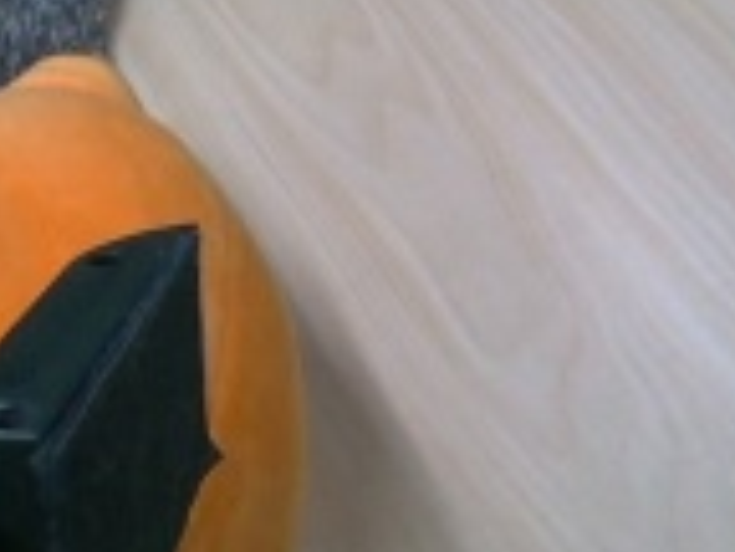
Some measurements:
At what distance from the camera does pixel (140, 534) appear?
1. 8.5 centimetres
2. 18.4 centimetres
1.
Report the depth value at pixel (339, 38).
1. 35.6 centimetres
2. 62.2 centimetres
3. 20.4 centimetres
1.
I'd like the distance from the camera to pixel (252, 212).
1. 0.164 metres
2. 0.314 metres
2.
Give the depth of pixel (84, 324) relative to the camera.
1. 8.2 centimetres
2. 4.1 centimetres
1.
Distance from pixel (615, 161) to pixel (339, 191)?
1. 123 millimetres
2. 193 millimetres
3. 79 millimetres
3.
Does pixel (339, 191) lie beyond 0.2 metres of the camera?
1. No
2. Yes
2.
